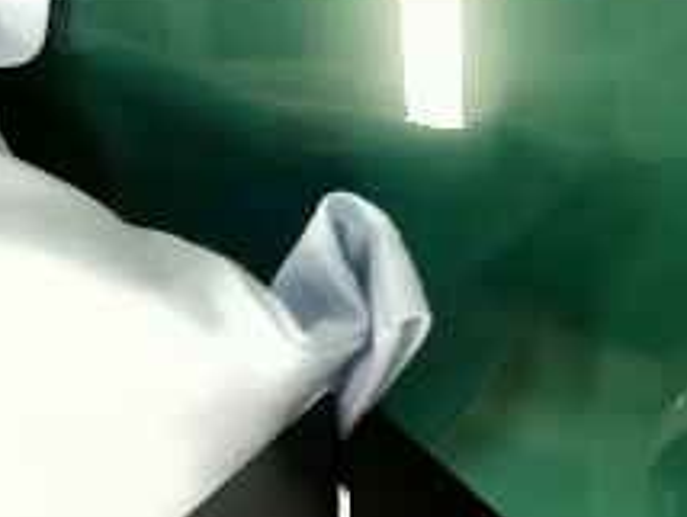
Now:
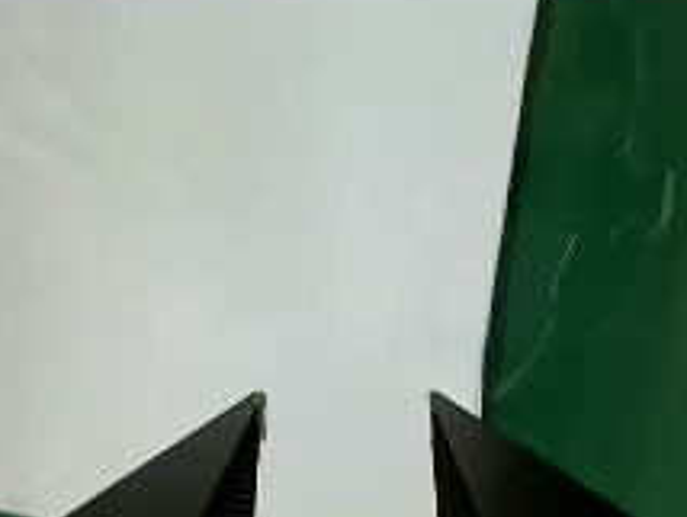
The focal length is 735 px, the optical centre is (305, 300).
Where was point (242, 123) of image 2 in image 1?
out of view
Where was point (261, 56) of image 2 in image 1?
out of view
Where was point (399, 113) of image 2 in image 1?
out of view
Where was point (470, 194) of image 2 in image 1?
out of view
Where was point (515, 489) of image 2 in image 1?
on the gripper
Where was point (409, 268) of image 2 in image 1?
out of view
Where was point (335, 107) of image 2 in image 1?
out of view
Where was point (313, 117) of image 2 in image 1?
out of view
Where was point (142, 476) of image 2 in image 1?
on the gripper
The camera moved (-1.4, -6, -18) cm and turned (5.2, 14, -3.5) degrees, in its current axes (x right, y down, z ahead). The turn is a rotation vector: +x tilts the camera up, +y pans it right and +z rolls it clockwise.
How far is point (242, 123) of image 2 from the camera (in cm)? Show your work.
Match in image 1: out of view, so can't triangulate
Estimated depth ≈ 32.4 cm
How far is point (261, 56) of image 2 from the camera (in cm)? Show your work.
Match in image 1: out of view, so can't triangulate
Estimated depth ≈ 31.1 cm
